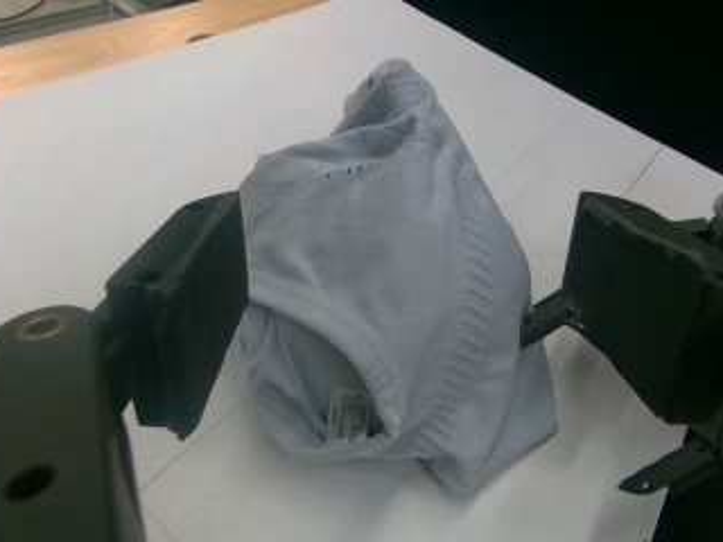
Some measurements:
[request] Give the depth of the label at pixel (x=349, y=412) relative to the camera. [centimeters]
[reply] 21.2 cm
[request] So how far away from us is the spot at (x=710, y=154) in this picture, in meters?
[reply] 0.992 m
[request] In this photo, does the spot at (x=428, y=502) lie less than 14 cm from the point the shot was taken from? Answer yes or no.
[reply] no
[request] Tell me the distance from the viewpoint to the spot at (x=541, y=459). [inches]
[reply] 10.4 in
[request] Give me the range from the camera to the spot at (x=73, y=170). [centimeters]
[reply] 33.2 cm
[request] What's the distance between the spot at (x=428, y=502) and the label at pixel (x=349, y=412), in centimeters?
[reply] 7.1 cm
